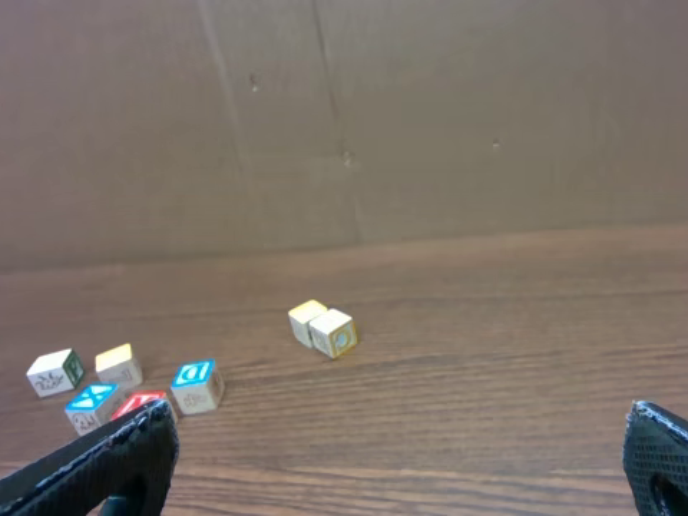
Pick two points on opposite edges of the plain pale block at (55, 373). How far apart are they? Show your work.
Real span: about 3.9 cm
Edges: (50, 353), (60, 392)
Span in the image = sqrt((60 - 50)^2 + (392 - 353)^2) = 40 px
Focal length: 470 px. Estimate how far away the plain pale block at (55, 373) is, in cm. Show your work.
Depth = focal length * real span / span in the image = 470 * 3.9 / 40 = 45.8 cm
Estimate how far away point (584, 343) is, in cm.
39.8
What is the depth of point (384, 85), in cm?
57.0
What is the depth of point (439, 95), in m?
0.56
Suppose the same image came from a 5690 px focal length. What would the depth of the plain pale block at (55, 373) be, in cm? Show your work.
Depth = focal length * real span / span in the image = 5690 * 3.9 / 40 = 554.8 cm
